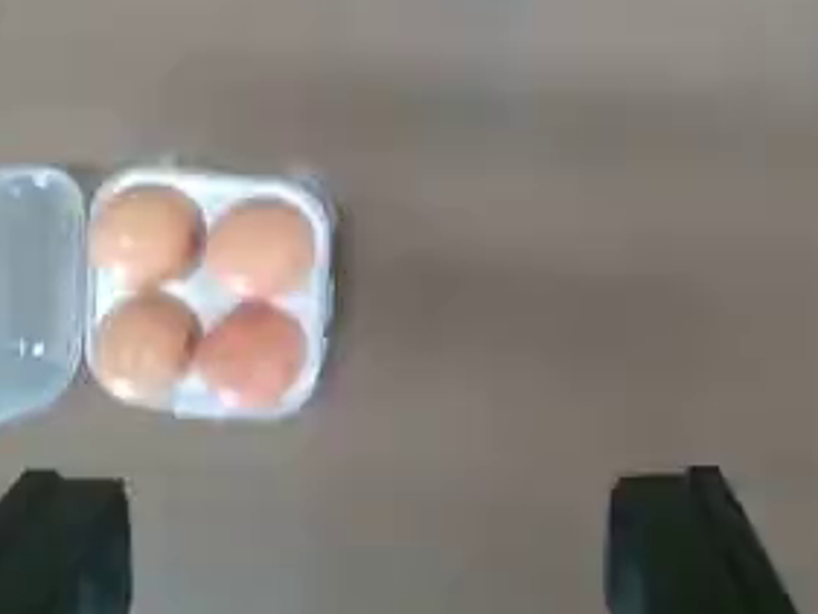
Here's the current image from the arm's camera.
Q1. Before I do anything, I need to know how wide the orange-brown egg seen at (248, 359) is. Answer in millimetres. Format: JSON
A1. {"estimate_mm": 42}

Q2. What's the depth of the orange-brown egg seen at (248, 359) in this frame in millimetres? Format: JSON
A2. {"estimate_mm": 457}

